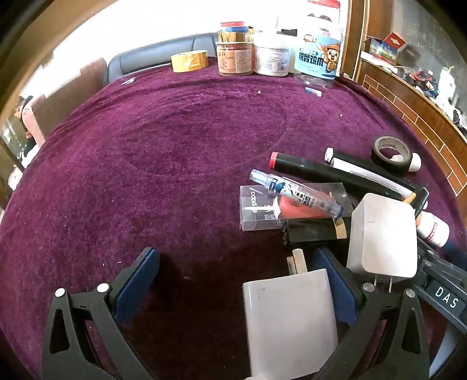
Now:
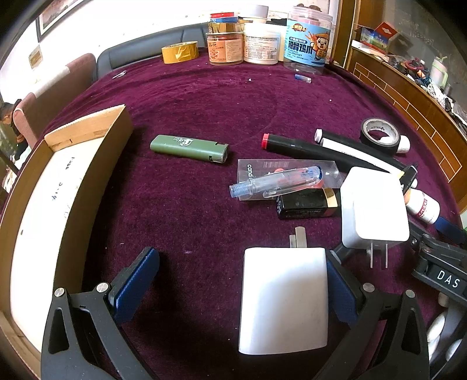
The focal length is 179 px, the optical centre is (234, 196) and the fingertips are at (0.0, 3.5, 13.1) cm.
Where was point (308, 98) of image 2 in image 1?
[318, 113]
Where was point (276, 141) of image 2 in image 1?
[285, 161]
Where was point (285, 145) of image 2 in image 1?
[294, 165]
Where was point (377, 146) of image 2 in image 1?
[388, 165]
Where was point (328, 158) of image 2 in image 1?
[338, 180]
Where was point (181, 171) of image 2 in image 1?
[184, 189]
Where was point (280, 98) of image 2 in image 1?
[290, 113]
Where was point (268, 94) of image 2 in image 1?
[278, 108]
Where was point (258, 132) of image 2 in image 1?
[266, 150]
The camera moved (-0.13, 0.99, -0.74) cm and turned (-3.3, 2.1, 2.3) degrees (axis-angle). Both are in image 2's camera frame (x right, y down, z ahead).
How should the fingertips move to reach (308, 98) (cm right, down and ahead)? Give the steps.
In image 1: (318, 113)
Lens distortion: too large to triangulate
Depth by eye ≈ 22.7 cm
Right of the camera ≈ 11.2 cm
Down from the camera ≈ -15.0 cm
From the fingertips = (right, down, depth) - fingertips = (11.2, -15.0, 22.7) - (0.0, 3.5, 13.1) = (11.2, -18.5, 9.6) cm
Would the fingertips close on that exact spot? no
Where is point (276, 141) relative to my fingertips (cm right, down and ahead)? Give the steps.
In image 1: (285, 161)
Lens distortion: small
With the camera's turn undone = (285, 161) rotated by (3.3, -2.1, -2.3) degrees = (277, 149)
Parallax in y = 149 - 141 = 8 px, too small to triangulate
Depth by eye ≈ 14.7 cm
Right of the camera ≈ 3.6 cm
Down from the camera ≈ -4.8 cm
From the fingertips = (right, down, depth) - fingertips = (3.6, -4.8, 14.7) - (0.0, 3.5, 13.1) = (3.6, -8.3, 1.6) cm
Would the fingertips close on that exact spot? no
